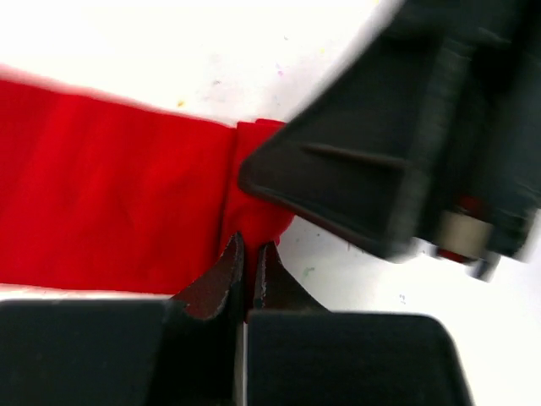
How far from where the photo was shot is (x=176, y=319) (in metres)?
0.039

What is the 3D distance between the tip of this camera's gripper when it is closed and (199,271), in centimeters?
2.9

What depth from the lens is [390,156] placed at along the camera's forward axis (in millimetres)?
92

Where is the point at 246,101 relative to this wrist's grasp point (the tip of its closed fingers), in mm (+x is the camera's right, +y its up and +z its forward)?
(-6, 72, 24)

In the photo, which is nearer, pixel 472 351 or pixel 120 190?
pixel 120 190

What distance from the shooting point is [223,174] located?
6.07 inches

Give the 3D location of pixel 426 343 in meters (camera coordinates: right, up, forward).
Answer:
(0.015, -0.013, 0.032)

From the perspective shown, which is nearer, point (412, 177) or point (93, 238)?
point (412, 177)

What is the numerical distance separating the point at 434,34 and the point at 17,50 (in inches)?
6.18

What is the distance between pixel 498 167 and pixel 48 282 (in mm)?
155

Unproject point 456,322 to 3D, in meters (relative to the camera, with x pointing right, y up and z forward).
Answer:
(0.127, -0.079, 0.221)

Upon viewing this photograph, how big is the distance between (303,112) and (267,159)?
0.074ft

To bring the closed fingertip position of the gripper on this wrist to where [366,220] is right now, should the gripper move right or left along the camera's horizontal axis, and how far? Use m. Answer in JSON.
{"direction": "right", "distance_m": 0.034}

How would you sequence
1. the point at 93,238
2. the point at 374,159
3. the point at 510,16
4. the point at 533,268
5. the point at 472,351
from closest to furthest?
the point at 510,16
the point at 374,159
the point at 93,238
the point at 472,351
the point at 533,268

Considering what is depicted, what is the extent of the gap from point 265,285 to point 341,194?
37 millimetres

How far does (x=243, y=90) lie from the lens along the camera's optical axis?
17.3cm

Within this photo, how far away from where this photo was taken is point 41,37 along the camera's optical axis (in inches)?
5.49

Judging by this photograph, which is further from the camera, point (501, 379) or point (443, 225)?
point (501, 379)

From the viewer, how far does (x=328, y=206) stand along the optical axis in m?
0.107

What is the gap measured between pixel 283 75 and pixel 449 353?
173 mm

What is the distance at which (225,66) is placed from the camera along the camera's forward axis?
170 mm

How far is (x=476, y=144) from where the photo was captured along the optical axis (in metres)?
0.082

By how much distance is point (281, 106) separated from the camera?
0.180 metres

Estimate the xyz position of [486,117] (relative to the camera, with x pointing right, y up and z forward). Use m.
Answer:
(0.054, 0.022, 0.081)

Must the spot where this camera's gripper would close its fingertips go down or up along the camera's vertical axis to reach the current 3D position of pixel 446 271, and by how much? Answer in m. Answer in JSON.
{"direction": "down", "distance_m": 0.026}

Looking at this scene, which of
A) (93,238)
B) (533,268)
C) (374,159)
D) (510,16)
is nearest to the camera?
(510,16)

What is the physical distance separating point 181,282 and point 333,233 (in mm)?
81
